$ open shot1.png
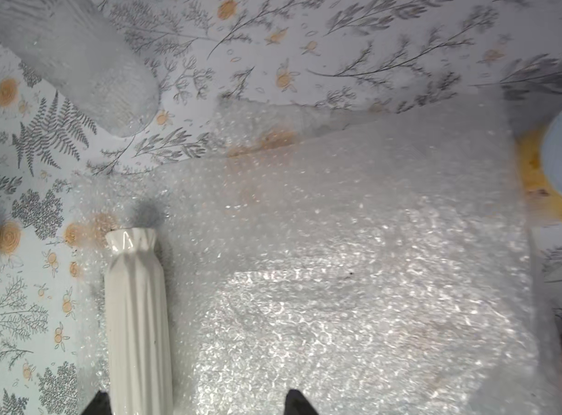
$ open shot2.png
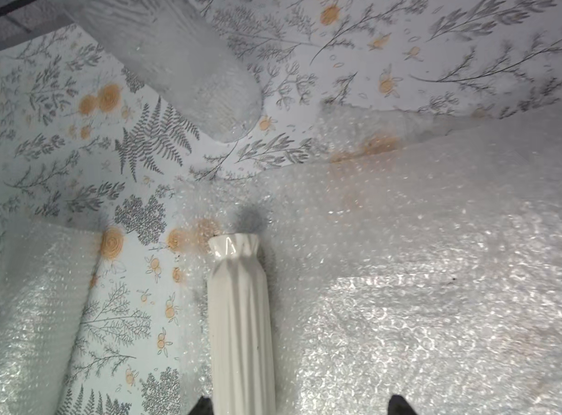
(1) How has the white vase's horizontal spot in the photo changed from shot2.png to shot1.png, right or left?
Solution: left
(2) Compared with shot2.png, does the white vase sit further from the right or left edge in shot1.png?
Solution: right
